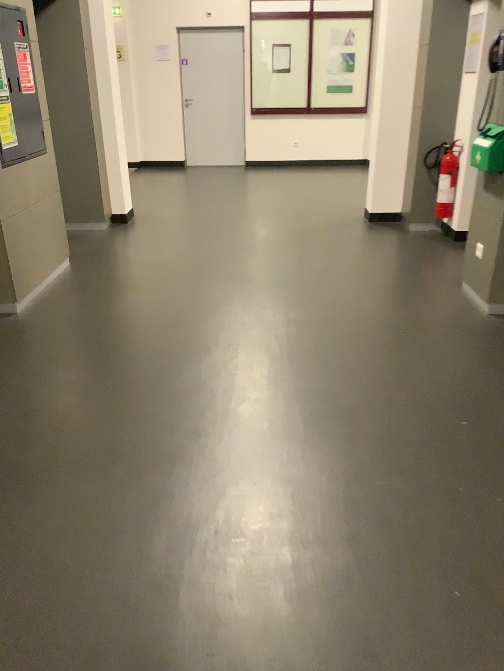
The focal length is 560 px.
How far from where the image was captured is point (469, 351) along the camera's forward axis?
301 centimetres

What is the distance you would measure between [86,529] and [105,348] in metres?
1.37

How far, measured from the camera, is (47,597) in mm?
1606

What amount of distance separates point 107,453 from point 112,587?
67cm

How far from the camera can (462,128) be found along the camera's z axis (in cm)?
374

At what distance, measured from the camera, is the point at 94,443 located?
90.8 inches

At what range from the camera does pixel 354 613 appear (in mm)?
1562

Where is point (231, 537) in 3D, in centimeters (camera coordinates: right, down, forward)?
(-7, 68, 182)

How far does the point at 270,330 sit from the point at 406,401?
997 mm

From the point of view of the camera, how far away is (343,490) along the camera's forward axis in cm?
203

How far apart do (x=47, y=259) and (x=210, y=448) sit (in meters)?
2.20

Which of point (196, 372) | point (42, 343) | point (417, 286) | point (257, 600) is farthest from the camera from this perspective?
point (417, 286)

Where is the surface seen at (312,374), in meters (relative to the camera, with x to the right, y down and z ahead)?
(0.31, 0.24, 2.81)

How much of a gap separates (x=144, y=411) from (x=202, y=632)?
45.4 inches

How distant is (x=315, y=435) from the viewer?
234cm

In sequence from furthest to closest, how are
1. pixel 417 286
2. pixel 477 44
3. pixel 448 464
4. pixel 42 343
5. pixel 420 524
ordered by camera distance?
pixel 477 44 > pixel 417 286 > pixel 42 343 > pixel 448 464 > pixel 420 524

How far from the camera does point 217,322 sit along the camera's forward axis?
11.1 feet

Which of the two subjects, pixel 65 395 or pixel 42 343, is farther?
pixel 42 343

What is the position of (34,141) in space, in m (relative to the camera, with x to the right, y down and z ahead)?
(-1.40, -1.20, 3.58)

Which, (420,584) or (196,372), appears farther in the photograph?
(196,372)

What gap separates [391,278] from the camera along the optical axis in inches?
163

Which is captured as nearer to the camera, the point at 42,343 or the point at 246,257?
the point at 42,343

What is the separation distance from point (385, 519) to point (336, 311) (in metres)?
1.82
